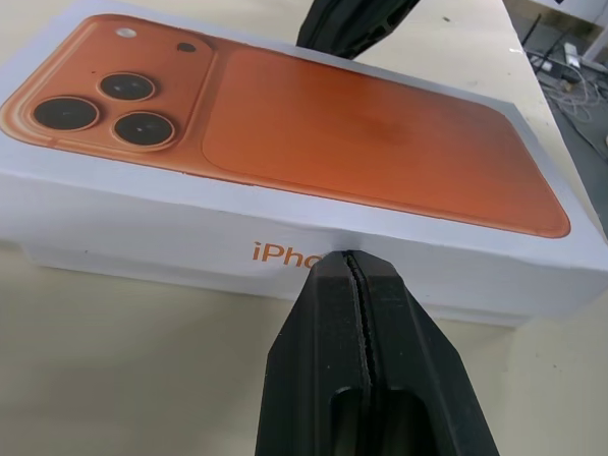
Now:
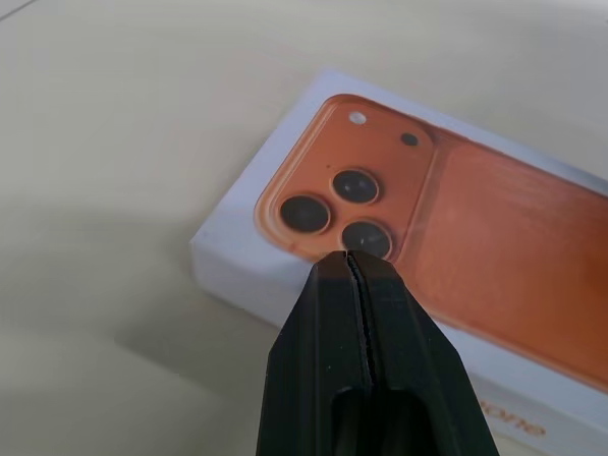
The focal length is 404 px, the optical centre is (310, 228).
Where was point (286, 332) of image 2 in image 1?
on the gripper
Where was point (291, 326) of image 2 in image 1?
on the gripper
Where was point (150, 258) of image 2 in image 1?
out of view
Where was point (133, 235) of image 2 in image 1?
out of view
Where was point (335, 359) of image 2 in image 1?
on the gripper
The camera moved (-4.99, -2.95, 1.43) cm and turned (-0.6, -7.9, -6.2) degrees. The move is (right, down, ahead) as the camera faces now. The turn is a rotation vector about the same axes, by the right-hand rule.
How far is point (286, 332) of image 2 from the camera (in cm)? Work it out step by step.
Match in image 1: it moves with the camera, so can't triangulate
Depth ~ 6.9 cm
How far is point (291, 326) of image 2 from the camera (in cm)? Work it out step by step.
Match in image 1: it moves with the camera, so can't triangulate
Depth ~ 6.9 cm
